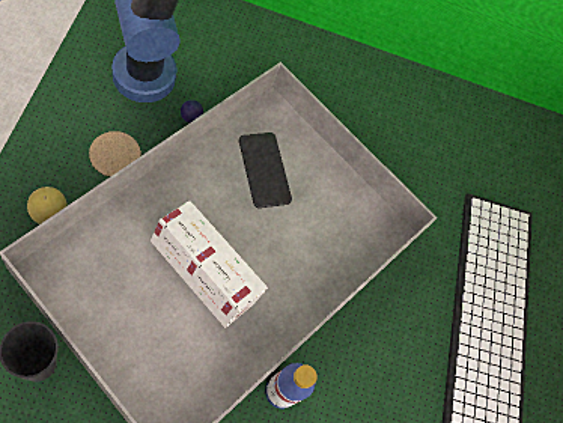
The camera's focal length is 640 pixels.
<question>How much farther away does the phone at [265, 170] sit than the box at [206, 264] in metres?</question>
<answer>approximately 0.173m</answer>
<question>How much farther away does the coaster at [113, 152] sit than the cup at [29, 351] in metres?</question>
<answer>approximately 0.162m</answer>
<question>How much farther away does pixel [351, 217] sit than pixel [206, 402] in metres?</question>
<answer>approximately 0.187m</answer>
